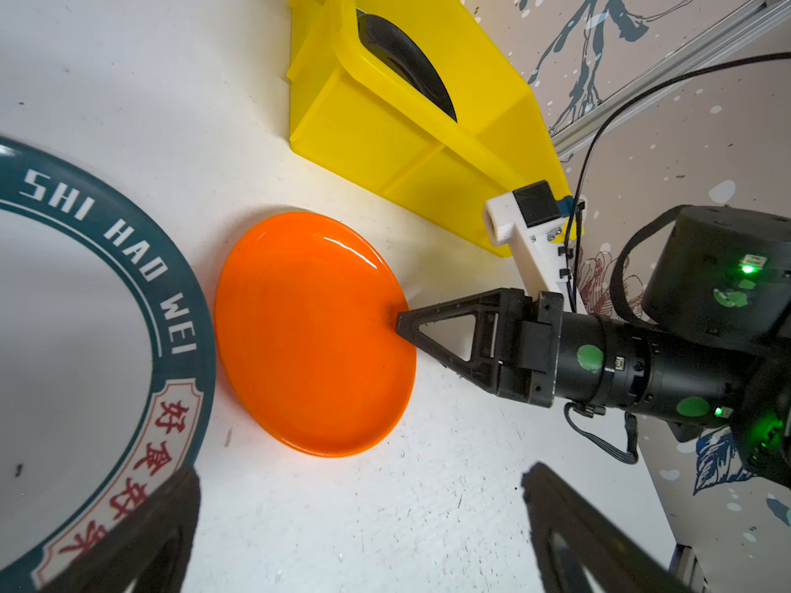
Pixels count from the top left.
Prompt: From the camera's view, is the orange plate at pixel (318,361) positioned to the right of the gripper? Format: JSON
Response: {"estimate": false}

Prompt: Within the camera frame, is the yellow plastic bin at pixel (368,128) situated up or down from the orange plate at pixel (318,361)? Format: JSON
Response: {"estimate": "up"}

